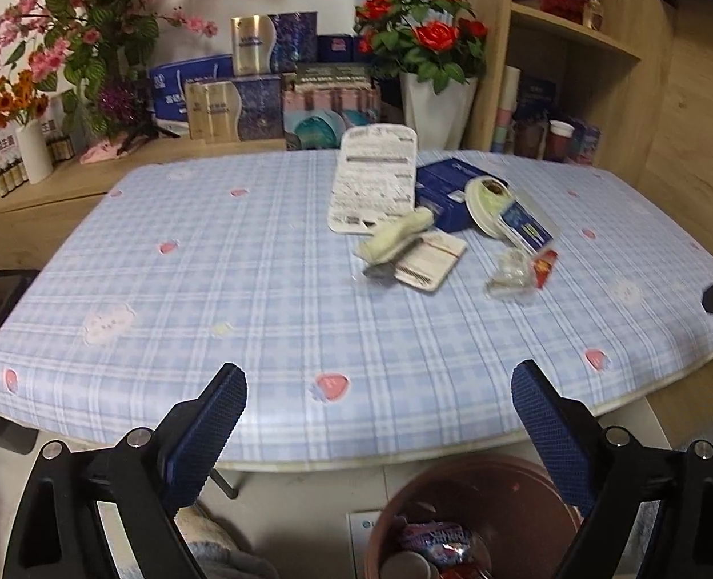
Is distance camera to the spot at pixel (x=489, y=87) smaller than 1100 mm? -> Yep
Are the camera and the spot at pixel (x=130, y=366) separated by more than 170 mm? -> Yep
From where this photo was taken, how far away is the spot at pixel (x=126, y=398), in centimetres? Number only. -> 24.5
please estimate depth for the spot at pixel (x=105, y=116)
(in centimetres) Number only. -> 73.7
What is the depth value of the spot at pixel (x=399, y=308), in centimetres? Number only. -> 34.0
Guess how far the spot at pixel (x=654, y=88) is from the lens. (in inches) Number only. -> 21.7
